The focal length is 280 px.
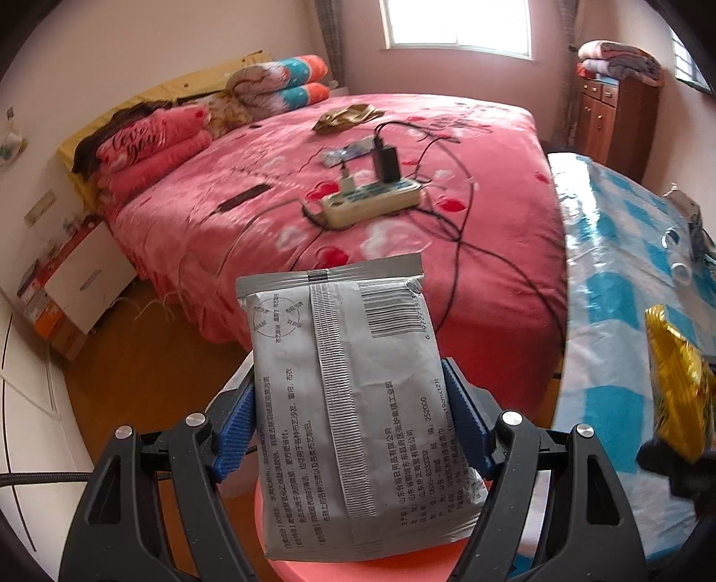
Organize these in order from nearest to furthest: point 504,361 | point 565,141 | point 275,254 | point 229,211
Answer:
point 504,361
point 275,254
point 229,211
point 565,141

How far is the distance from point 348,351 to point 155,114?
156.2 cm

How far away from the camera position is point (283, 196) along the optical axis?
22.19 inches

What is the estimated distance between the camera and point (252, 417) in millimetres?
89

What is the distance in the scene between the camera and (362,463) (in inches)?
3.21

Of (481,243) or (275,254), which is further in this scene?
(275,254)

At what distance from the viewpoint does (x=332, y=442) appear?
8.5 centimetres

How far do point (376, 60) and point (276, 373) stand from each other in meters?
3.09

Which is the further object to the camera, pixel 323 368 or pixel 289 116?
pixel 289 116

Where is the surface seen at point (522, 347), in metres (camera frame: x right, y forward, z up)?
(0.188, 0.260, -0.062)

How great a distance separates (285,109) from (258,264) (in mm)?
1575

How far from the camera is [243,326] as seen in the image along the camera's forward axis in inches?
21.11

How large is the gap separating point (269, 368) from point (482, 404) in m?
0.08

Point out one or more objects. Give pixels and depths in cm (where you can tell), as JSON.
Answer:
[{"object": "orange-pink bin", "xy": [313, 569]}, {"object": "wooden cabinet", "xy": [613, 121]}, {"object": "power strip", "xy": [372, 206], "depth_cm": 42.9}, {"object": "pink bed", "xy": [358, 246], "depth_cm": 38.1}, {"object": "grey printed packet", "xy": [354, 394], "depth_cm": 9.4}]

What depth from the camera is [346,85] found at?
2360mm

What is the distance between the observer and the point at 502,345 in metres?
0.27

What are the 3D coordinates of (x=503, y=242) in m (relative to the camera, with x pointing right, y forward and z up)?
(0.216, 0.350, 0.071)

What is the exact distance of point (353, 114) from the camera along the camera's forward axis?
0.92 meters
